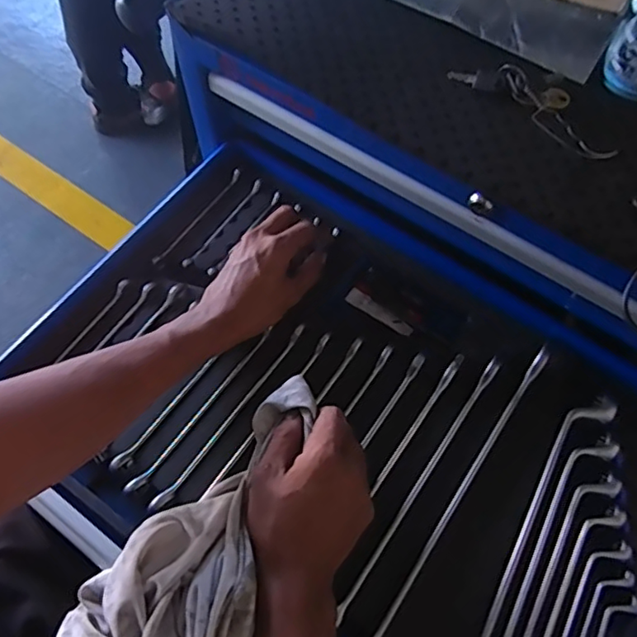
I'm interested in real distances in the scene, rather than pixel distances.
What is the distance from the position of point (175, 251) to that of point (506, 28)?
0.39m

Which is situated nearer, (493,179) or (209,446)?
(493,179)

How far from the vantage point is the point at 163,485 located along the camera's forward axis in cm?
48.7

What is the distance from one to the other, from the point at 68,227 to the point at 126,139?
35.5 cm

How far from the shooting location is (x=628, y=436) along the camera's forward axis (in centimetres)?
51.4

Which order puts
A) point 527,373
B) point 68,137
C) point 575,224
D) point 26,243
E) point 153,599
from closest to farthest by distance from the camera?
point 153,599
point 575,224
point 527,373
point 26,243
point 68,137

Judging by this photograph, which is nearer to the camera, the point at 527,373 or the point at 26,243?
the point at 527,373

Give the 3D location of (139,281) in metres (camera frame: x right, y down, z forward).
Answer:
(-0.183, -0.037, 0.572)

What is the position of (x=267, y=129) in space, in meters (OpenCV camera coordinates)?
(-0.054, -0.200, 0.594)

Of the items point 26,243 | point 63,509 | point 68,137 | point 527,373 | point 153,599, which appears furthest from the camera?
point 68,137

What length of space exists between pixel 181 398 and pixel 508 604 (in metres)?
0.33

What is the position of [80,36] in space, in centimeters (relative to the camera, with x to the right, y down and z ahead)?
(-62.9, -74.5, 148.3)

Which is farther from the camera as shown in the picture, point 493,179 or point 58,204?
point 58,204

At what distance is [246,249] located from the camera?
51.9 cm

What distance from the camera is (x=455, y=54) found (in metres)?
0.50

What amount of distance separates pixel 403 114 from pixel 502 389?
0.868 feet

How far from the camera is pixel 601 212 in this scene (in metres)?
0.43

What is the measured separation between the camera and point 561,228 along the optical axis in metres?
0.43

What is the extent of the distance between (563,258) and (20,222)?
4.947ft

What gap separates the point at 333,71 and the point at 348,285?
8.49 inches

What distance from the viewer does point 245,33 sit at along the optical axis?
485mm

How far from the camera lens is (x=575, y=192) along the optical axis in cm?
43.7

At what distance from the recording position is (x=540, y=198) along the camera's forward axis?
43.4 centimetres
